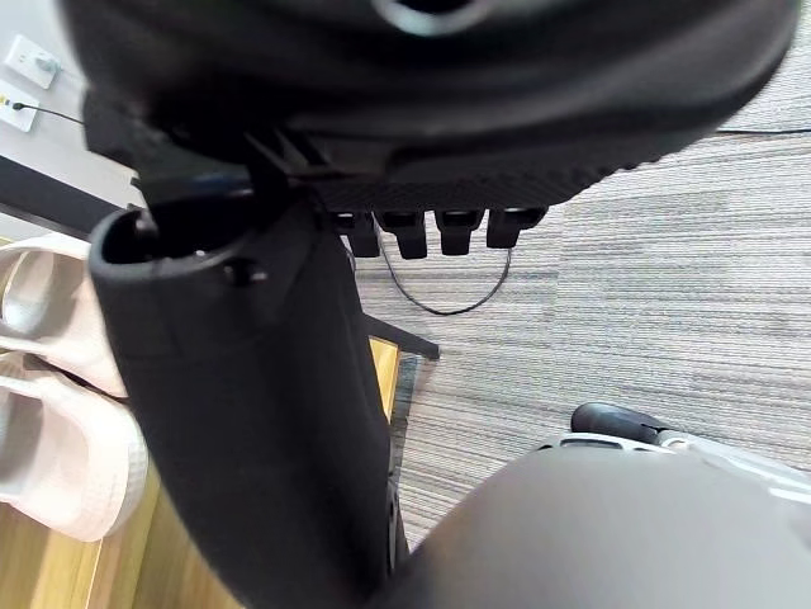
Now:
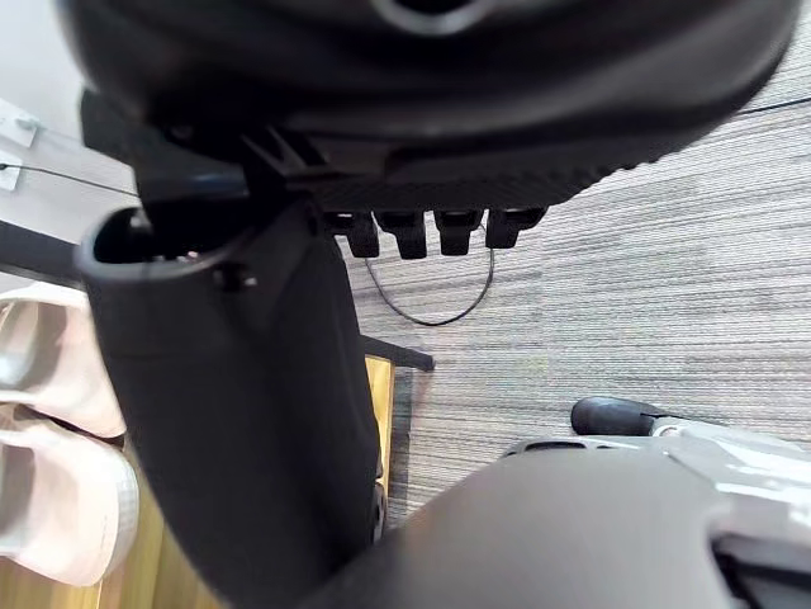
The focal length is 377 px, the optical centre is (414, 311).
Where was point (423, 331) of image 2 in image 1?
[432, 320]
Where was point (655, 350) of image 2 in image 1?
[663, 363]
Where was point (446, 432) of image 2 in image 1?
[445, 421]
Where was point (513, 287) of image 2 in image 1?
[528, 284]
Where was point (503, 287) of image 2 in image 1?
[517, 283]
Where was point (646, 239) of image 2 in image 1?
[669, 250]
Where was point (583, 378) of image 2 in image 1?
[588, 383]
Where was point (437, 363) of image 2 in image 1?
[443, 353]
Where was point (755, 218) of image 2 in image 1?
[781, 242]
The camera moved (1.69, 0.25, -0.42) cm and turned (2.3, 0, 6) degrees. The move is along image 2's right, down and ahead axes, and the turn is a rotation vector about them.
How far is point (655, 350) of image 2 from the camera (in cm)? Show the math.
Match in image 1: (663, 363)
Lens distortion: small
Without the rotation = (663, 363) rotated by (-2.3, 0, -6) degrees = (669, 352)
Disparity in x = 669 - 655 = 14 px
Pixels from centre = 669 - 414 = 255 px
Depth = (focal length * move right - pixels from centre * move ahead) / disparity = (377 * 1.69 - 255 * (-0.42)) / 14 = (637.13 - (-107.1)) / 14 = 744.23 / 14 = 53.2 cm
